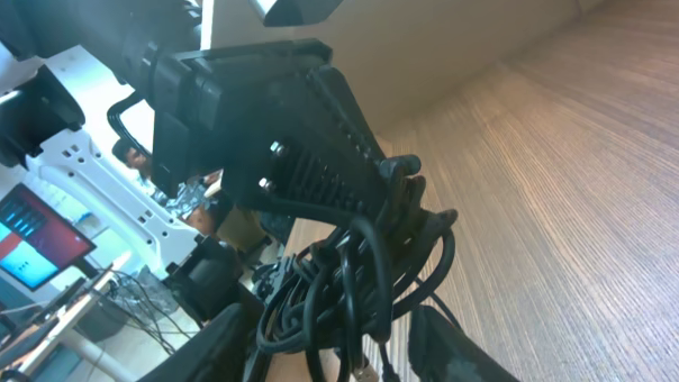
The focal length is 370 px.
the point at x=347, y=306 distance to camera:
5 inches
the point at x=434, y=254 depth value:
17 inches
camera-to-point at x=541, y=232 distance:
14 inches
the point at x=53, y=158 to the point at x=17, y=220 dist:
59 inches
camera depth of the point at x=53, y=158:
15 inches
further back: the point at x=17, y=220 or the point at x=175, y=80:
the point at x=17, y=220
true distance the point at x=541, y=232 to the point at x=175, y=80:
14 inches
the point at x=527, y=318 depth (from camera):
12 inches
